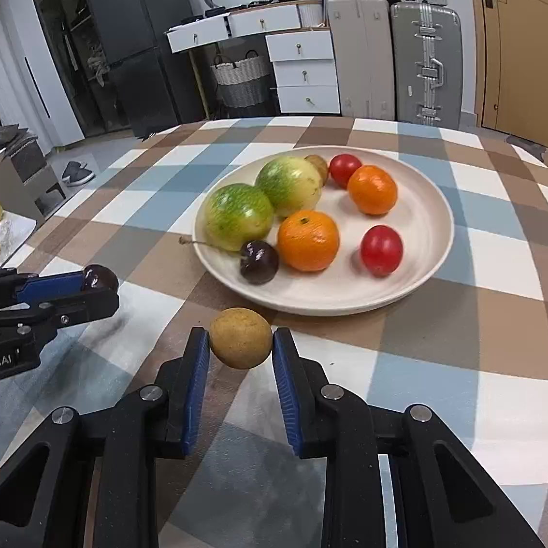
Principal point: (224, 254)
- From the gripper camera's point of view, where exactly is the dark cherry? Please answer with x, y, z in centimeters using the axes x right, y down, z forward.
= (1.4, -0.2, 20.0)
